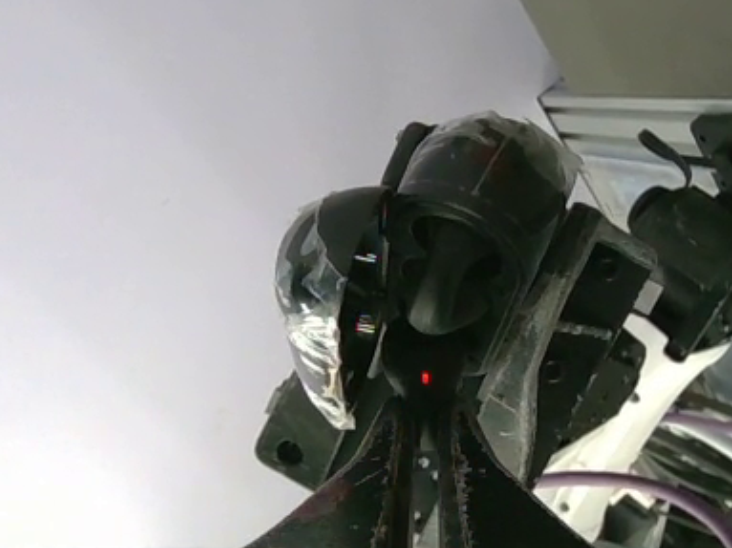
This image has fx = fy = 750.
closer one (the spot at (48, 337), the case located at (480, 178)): The case located at (480, 178)
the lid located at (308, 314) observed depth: 4 inches
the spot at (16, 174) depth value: 23 inches
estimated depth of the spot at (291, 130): 25 inches
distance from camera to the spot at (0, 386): 24 inches
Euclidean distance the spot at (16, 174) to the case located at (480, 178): 22 inches
